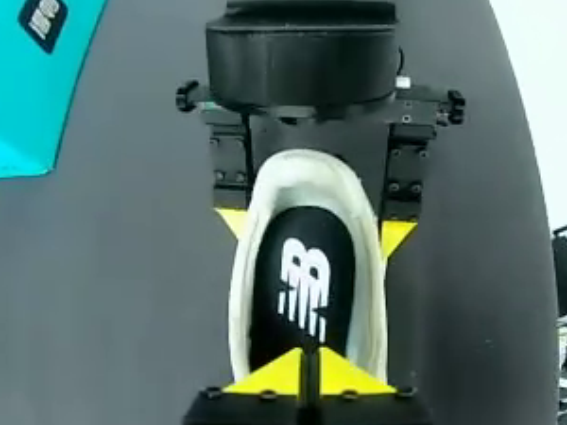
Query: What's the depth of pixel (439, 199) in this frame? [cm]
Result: 27.3
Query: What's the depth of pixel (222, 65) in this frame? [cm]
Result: 12.0
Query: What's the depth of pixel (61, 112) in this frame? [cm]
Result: 32.4
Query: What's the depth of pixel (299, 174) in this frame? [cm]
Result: 17.7
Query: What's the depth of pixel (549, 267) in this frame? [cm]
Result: 24.9
